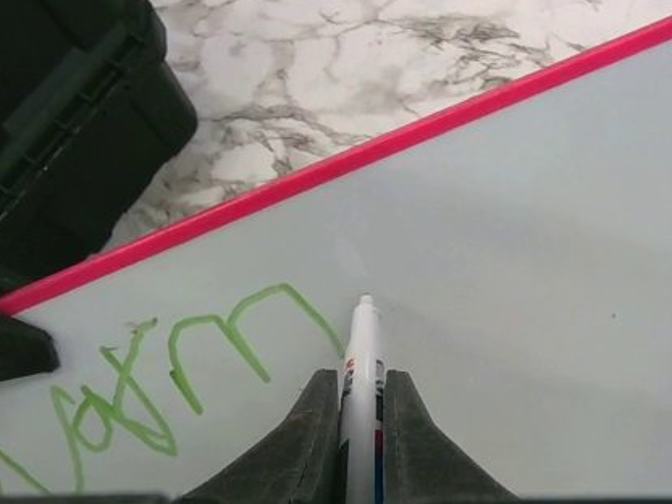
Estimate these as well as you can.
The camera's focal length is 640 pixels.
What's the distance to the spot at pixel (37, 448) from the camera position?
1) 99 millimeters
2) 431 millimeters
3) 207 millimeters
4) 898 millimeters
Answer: 3
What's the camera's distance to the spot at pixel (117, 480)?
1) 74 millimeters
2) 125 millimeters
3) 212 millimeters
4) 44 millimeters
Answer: 3
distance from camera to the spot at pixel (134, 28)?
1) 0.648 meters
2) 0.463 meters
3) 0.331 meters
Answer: 2
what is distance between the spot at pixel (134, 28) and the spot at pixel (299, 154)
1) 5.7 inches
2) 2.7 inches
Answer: 1
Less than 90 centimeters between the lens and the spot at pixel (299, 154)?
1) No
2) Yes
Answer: 2
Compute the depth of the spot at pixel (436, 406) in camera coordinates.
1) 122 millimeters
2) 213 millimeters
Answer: 2
